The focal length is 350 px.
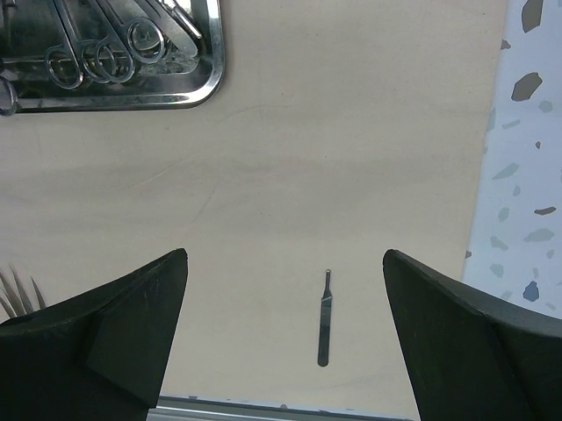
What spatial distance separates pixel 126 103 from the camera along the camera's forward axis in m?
0.256

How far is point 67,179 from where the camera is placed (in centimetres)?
29.4

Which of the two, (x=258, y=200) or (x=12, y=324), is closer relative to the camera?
(x=12, y=324)

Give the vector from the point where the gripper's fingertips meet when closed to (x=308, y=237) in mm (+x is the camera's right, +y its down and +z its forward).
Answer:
(19, 0, 143)

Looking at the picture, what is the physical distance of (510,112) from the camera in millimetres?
228

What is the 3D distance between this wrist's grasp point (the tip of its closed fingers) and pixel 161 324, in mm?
56

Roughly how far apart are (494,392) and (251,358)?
334mm

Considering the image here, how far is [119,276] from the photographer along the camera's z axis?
0.339 meters

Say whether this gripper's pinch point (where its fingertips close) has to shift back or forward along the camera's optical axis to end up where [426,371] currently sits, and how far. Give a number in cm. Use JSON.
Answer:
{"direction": "back", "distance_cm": 4.5}

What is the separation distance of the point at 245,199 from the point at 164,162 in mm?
71

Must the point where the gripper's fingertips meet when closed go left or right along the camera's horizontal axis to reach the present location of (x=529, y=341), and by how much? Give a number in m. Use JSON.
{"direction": "right", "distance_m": 0.044}

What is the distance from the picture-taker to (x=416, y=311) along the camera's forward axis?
111mm

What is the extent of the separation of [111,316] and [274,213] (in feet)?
0.668

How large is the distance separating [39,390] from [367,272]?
10.45 inches

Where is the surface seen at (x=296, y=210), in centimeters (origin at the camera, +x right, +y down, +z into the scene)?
(0.7, -0.4, 28.2)

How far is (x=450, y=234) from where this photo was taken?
0.274m

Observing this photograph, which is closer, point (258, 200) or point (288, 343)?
point (258, 200)

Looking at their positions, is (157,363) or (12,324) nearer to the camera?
(12,324)

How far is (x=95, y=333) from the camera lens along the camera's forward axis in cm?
7.9

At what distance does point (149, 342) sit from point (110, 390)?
2.4 cm

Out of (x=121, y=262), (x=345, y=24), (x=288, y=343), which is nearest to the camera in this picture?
(x=345, y=24)

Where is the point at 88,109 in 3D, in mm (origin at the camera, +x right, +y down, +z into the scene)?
(-153, -82, 262)

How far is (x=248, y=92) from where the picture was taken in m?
0.243

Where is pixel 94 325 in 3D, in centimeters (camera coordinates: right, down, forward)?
(-4.4, 2.5, 7.8)

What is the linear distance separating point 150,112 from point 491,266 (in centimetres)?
29.7

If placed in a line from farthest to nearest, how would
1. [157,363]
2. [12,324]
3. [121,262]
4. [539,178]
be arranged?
[121,262], [539,178], [157,363], [12,324]

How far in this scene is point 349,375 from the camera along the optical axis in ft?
1.198
